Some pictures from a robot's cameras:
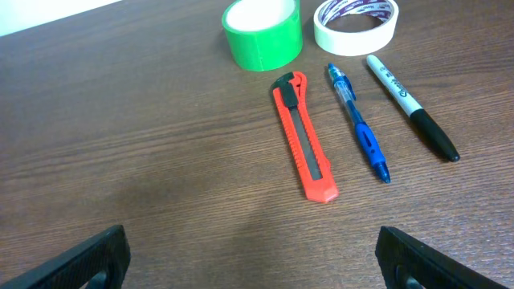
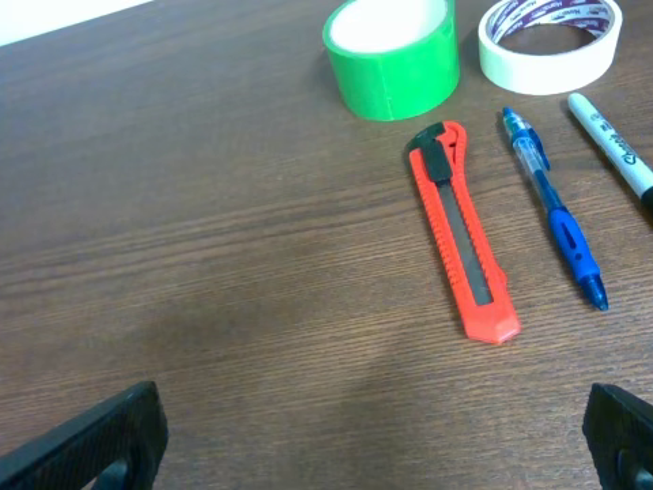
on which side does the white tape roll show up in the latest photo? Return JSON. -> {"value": "right"}
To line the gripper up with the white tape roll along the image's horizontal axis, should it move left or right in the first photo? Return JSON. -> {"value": "right"}
